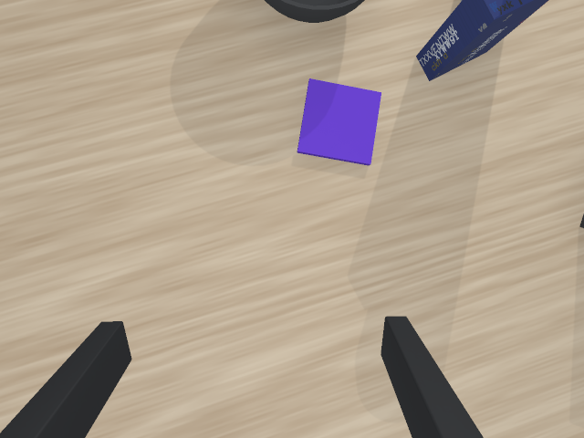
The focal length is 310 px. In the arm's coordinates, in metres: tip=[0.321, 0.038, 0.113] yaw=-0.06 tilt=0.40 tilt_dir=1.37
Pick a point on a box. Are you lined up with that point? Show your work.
Box: at (473, 32)
Where the gripper would land: (265, 269)
Gap right in the picture ≈ 0.148 m
Gap up in the picture ≈ 0.169 m
Picture right, in the arm's axes = (cos(yaw), sin(yaw)) = (cos(-0.06), sin(-0.06)) = (0.998, -0.060)
Picture up, in the arm's axes = (-sin(yaw), cos(yaw)) = (0.060, 0.998)
Move = gap right × picture right + gap up × picture up = 0.148 × (0.998, -0.060) + 0.169 × (0.060, 0.998) = (0.158, 0.160) m
Target = tip + move = (0.321, 0.038) + (0.158, 0.160) = (0.479, 0.198) m
Distance to move = √(0.158² + 0.160²) = 0.225 m
Lined up (within 0.02 m)? 0.225 ≥ 0.02, so no
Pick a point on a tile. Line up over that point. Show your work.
Tile: at (339, 122)
Where the gripper would land: (265, 269)
Gap right in the picture ≈ 0.067 m
Gap up in the picture ≈ 0.126 m
Picture right, in the arm's axes = (cos(yaw), sin(yaw)) = (cos(-0.06), sin(-0.06)) = (0.998, -0.060)
Picture up, in the arm's axes = (-sin(yaw), cos(yaw)) = (0.060, 0.998)
Move = gap right × picture right + gap up × picture up = 0.067 × (0.998, -0.060) + 0.126 × (0.060, 0.998) = (0.074, 0.122) m
Target = tip + move = (0.321, 0.038) + (0.074, 0.122) = (0.395, 0.160) m
Distance to move = √(0.074² + 0.122²) = 0.143 m
Lined up to begin with (within 0.02 m)? 0.143 ≥ 0.02, so no
